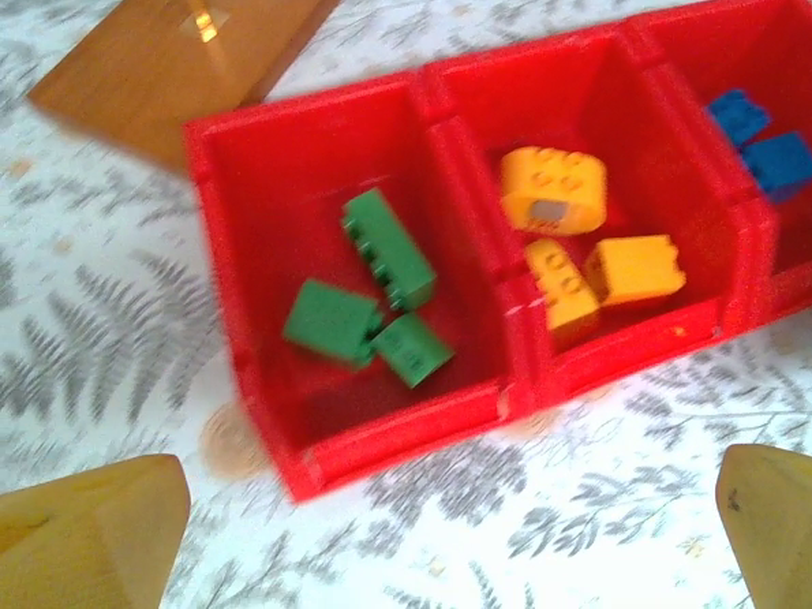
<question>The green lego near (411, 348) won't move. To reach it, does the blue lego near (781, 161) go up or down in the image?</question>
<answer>Down.</answer>
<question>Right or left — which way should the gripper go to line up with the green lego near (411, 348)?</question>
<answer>Left.</answer>
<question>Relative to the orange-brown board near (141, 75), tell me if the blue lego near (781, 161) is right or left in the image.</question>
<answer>Right.</answer>
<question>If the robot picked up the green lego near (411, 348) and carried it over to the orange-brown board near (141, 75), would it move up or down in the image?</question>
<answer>Up.</answer>
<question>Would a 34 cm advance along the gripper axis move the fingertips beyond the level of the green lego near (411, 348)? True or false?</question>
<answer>True.</answer>
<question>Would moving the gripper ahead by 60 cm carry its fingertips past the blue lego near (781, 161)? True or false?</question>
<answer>True.</answer>
